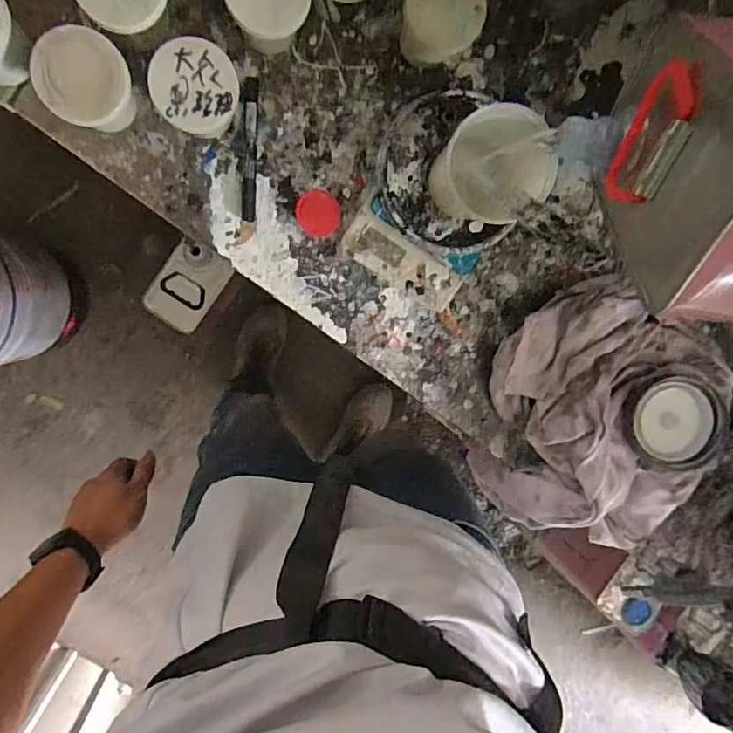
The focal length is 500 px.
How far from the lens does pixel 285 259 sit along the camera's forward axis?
0.525 metres

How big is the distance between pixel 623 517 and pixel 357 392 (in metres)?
0.762

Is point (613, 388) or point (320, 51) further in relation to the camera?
point (613, 388)

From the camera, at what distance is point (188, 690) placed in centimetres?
26.8

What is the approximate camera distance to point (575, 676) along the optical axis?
4.841 feet

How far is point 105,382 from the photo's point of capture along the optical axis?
1222mm

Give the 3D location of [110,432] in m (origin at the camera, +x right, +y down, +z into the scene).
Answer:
(-0.626, 0.159, 1.216)

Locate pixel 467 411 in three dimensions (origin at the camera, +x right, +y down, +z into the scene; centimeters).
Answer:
(11.6, 5.1, 59.1)

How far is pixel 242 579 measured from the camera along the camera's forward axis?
377 millimetres

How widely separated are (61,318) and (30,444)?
1.041 feet

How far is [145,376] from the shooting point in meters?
1.231

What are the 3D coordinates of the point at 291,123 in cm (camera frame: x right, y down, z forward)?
(-7.6, -24.5, 49.9)

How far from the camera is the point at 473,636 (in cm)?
33.9

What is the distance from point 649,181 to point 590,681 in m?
1.634

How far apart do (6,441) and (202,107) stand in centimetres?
105.7

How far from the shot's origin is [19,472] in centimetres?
113.5

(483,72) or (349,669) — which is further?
(483,72)

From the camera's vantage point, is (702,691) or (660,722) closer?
(702,691)

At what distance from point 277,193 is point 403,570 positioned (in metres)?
0.374

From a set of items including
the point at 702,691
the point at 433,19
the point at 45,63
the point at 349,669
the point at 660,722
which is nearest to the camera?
the point at 349,669

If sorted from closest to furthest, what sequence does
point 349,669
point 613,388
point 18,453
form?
1. point 349,669
2. point 613,388
3. point 18,453

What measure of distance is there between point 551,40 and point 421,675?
23.03 inches

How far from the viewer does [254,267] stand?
20.51 inches
